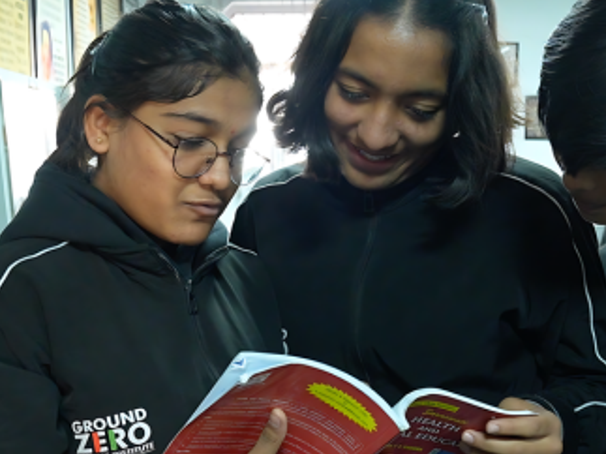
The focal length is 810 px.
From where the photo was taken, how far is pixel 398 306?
1.04 meters

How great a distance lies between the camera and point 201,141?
1.02 meters

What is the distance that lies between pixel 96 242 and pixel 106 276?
0.04 m

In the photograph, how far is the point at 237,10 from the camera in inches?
304

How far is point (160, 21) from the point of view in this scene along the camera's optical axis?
1.05 metres

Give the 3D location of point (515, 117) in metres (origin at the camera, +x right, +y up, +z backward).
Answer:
(0.31, 0.16, -1.17)

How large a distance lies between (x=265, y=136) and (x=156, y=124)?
272mm

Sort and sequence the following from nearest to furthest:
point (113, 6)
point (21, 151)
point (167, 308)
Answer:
point (167, 308)
point (21, 151)
point (113, 6)

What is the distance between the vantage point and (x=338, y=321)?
1.06 meters

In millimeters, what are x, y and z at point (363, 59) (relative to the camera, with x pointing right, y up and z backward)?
(78, 217, -1058)

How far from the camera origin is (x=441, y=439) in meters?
0.88

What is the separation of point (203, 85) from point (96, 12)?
5.65 meters

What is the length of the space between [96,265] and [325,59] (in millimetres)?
413

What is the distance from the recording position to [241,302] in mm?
1090

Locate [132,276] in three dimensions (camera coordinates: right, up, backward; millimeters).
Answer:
(-199, -59, -972)

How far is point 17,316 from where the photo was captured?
0.86m

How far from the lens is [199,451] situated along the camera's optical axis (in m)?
0.81

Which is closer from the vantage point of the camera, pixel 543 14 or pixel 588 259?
pixel 588 259

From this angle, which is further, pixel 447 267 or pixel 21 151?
pixel 21 151

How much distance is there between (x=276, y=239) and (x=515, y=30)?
6823mm

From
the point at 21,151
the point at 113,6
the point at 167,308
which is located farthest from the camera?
the point at 113,6

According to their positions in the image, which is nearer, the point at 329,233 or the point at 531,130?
the point at 329,233

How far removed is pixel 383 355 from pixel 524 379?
190 millimetres
